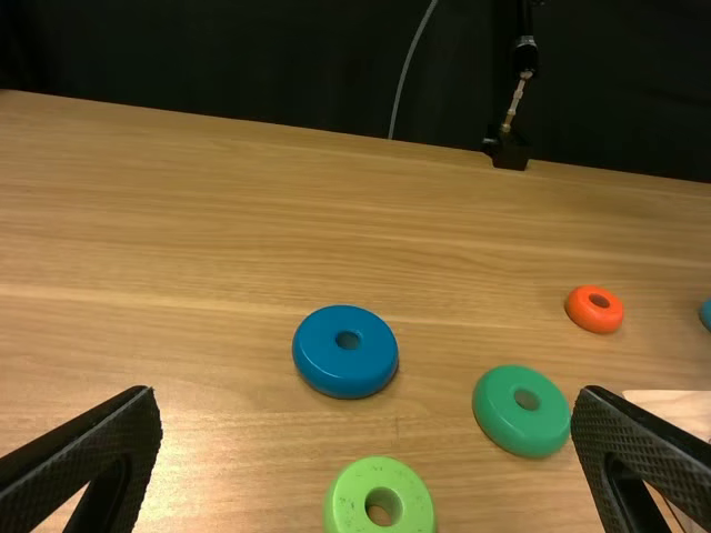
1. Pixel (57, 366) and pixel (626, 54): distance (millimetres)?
801mm
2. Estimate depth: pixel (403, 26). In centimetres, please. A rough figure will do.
61cm
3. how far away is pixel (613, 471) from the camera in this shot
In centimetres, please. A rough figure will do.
7cm
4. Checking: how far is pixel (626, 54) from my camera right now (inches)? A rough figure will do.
26in
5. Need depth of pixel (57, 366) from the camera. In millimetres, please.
245mm
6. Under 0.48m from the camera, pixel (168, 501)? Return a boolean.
true
